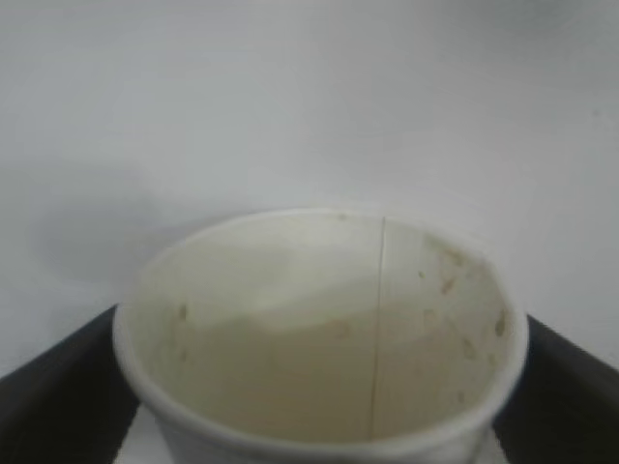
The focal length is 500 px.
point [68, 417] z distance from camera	9.1 cm
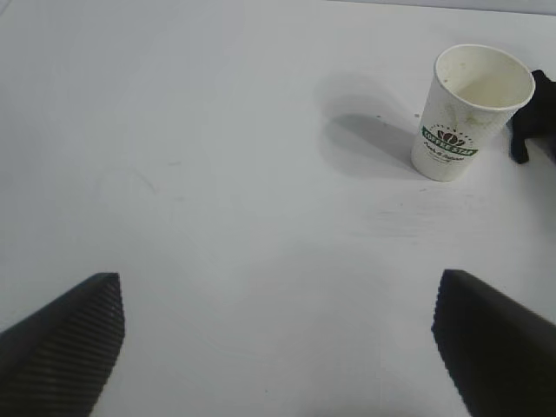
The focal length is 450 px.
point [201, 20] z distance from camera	61.7 cm
